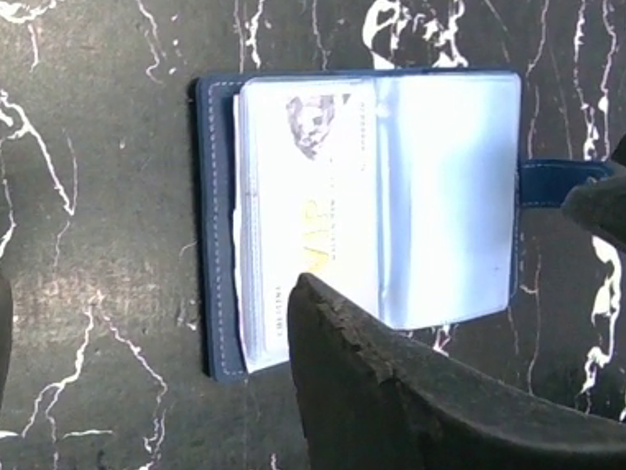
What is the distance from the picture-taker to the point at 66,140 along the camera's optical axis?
0.661 feet

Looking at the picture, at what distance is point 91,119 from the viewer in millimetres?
206

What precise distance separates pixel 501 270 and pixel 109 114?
176 mm

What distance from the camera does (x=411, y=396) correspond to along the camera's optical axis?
0.09 meters

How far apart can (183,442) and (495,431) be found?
186 mm

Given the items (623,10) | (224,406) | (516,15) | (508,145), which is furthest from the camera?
(623,10)

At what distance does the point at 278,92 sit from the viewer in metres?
0.23

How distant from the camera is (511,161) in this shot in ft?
1.01

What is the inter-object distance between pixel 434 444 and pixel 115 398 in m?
0.17

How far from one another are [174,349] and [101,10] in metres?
0.11

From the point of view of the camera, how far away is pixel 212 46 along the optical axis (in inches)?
9.08

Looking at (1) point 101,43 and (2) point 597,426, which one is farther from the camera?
(1) point 101,43

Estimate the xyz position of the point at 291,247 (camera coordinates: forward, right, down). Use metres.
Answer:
(0.246, -0.008, 0.004)

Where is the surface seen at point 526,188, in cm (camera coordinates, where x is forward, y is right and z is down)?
(33.5, 9.0, -2.1)

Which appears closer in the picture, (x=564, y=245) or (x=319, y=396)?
(x=319, y=396)

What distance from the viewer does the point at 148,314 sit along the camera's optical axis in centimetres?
22.7

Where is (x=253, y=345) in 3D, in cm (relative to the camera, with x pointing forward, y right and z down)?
(24.2, -2.1, 3.7)

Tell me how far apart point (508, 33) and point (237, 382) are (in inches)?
7.46

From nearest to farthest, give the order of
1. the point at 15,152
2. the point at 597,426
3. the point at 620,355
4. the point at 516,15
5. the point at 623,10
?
1. the point at 597,426
2. the point at 15,152
3. the point at 516,15
4. the point at 623,10
5. the point at 620,355

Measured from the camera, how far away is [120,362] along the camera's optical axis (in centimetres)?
22.2

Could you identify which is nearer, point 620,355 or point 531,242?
point 531,242

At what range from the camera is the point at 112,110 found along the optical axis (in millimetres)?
210

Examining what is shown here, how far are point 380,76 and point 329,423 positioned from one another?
0.572 ft
